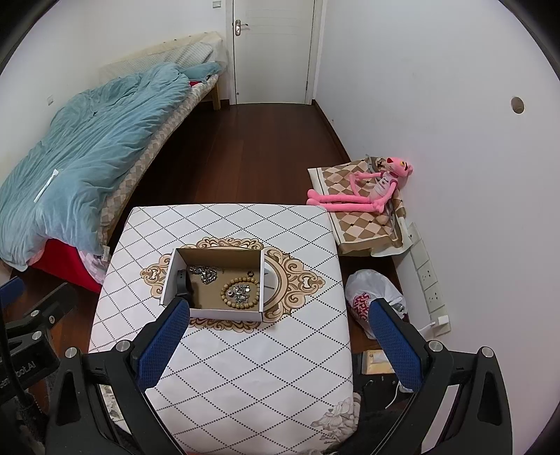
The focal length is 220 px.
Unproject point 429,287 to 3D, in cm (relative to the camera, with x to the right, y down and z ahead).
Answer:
(53.8, 17.8, 61.7)

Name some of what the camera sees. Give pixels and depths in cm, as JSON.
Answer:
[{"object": "table", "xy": [244, 367], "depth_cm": 33.2}, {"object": "box", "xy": [227, 314], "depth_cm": 34.2}]

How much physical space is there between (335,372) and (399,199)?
2.424 feet

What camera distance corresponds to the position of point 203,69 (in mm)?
1351

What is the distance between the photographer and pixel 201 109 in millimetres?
2039

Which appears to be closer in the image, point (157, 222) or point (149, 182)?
point (157, 222)

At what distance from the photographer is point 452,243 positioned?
515 mm

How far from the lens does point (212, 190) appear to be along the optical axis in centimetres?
123.6

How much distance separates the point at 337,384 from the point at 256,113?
2.259 meters

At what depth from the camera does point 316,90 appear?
76.99 inches

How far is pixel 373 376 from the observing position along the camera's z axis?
0.638 m

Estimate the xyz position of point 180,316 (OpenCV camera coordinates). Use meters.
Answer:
(-0.049, 0.040, 0.096)

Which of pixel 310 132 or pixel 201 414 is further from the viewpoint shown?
pixel 310 132

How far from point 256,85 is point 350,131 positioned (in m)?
1.358

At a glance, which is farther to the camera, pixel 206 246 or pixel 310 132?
pixel 310 132

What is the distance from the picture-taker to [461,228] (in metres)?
0.472

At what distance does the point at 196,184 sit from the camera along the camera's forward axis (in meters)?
1.267

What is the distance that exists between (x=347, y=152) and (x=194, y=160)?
3.597 feet
